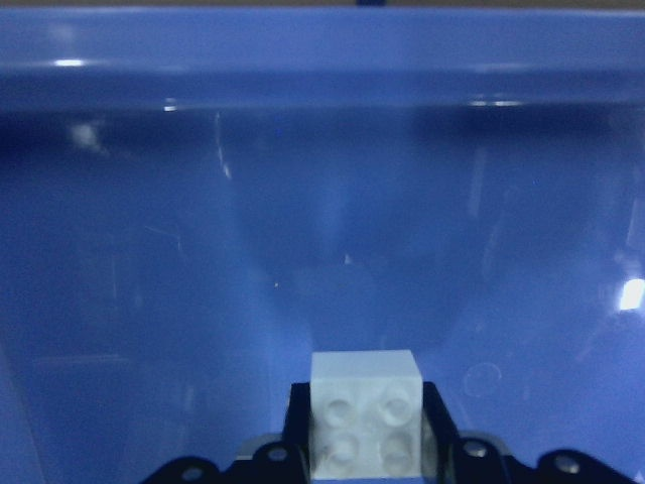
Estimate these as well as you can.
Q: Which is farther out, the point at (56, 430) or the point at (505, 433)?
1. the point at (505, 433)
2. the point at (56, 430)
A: 1
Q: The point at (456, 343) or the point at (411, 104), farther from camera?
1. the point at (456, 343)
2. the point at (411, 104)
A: 1
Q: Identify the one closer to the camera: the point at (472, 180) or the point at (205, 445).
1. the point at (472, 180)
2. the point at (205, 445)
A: 1
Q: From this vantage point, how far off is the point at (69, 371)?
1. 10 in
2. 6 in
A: 2
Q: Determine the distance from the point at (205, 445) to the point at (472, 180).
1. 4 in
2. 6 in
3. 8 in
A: 2
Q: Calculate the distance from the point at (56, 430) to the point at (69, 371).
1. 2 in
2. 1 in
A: 2
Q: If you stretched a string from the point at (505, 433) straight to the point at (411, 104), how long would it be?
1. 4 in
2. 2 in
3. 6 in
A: 3
